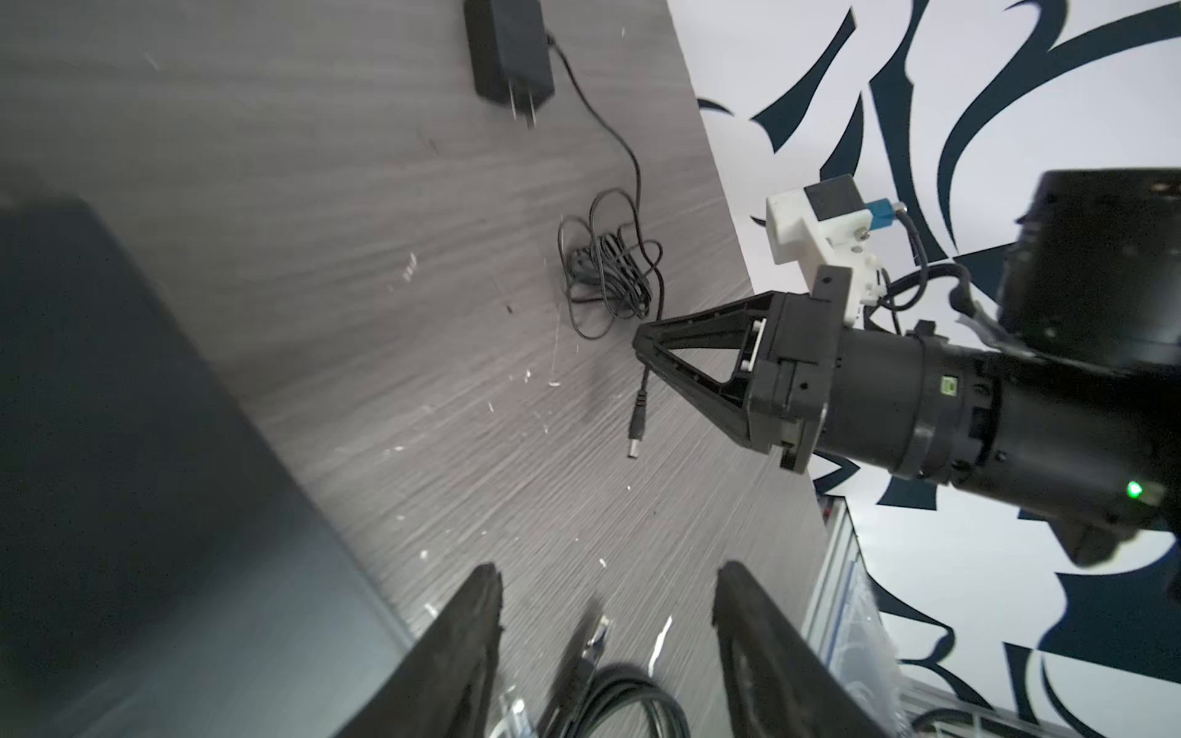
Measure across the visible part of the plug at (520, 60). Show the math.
Physical size ≈ 4.0 cm
Edges: (473, 67), (549, 56)
Apparent size = sqrt((549 - 473)^2 + (67 - 56)^2) = 77 px
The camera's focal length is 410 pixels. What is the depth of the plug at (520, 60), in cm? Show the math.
Distance = focal length * physical size / apparent size = 410 * 4.0 / 77 = 21.3 cm
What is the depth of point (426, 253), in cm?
18.6
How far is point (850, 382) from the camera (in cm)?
16.9
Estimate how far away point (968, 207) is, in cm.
35.8
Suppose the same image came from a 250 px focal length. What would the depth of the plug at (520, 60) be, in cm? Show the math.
Distance = focal length * physical size / apparent size = 250 * 4.0 / 77 = 13.0 cm
